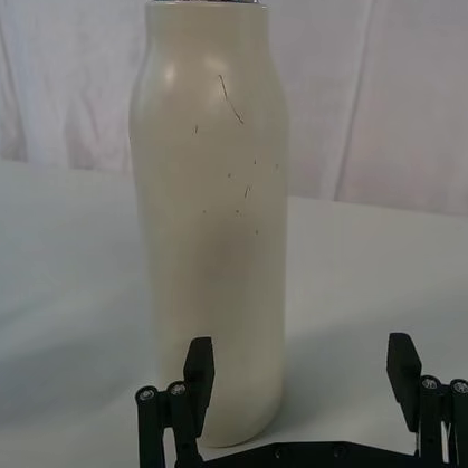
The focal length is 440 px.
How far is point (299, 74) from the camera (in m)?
0.535
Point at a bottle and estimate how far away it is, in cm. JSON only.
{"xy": [209, 113], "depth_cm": 15.5}
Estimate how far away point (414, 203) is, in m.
0.553
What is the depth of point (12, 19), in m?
0.627
